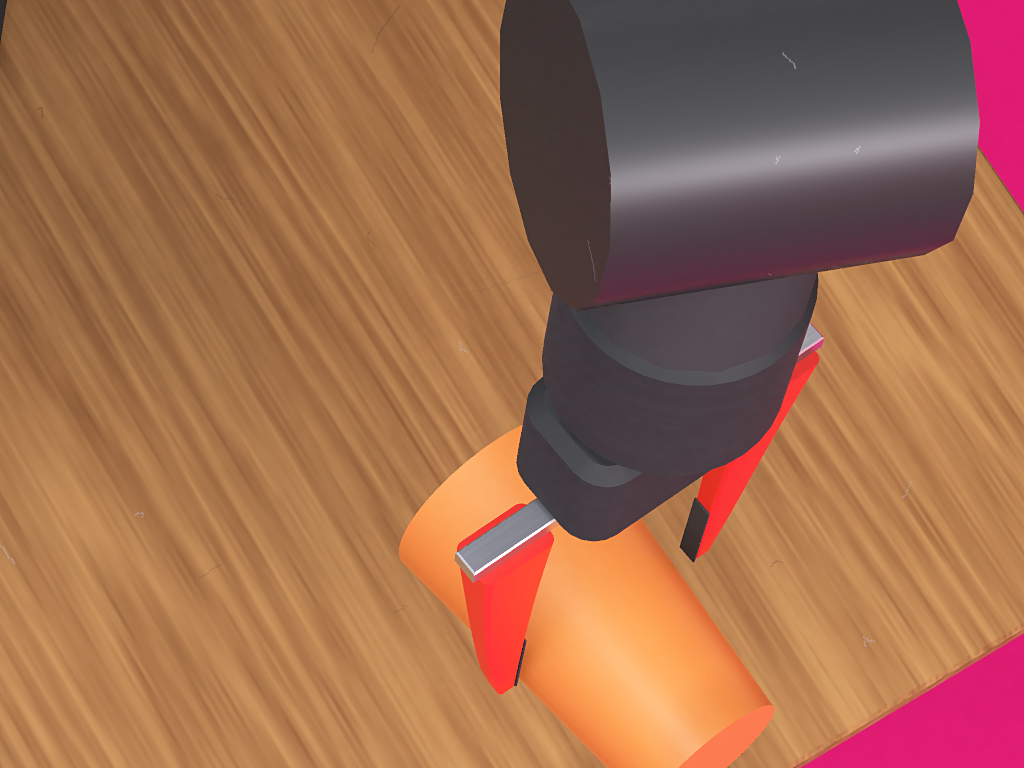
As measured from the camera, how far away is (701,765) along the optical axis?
36.69 inches

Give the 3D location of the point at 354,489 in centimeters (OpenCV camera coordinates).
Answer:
(-5.7, 3.8, 110.0)

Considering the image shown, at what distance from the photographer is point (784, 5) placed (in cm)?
66.6

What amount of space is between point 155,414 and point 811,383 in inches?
9.73

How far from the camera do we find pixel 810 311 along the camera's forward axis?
75.9 cm

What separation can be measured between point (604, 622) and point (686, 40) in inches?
11.94

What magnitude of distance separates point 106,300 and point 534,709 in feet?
0.702

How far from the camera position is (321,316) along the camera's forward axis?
112.1cm

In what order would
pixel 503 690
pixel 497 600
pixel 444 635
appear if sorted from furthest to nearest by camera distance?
pixel 444 635, pixel 503 690, pixel 497 600

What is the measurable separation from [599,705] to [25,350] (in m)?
0.285

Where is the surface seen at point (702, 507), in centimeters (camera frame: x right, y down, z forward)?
(5.8, 3.8, 93.1)

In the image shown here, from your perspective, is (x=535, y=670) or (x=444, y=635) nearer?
(x=535, y=670)

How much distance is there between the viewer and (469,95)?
1165mm

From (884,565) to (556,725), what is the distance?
0.464 ft

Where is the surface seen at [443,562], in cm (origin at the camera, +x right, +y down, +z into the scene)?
(-2.1, 5.5, 94.4)

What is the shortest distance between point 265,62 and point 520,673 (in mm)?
311

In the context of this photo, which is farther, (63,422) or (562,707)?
(63,422)

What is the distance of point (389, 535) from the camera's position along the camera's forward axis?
43.16 inches

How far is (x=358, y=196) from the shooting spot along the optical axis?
3.743ft

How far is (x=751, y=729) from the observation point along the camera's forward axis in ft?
3.082

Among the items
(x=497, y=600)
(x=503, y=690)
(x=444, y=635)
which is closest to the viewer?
(x=497, y=600)

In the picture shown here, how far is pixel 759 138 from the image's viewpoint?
2.164ft

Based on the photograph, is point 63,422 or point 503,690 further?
point 63,422
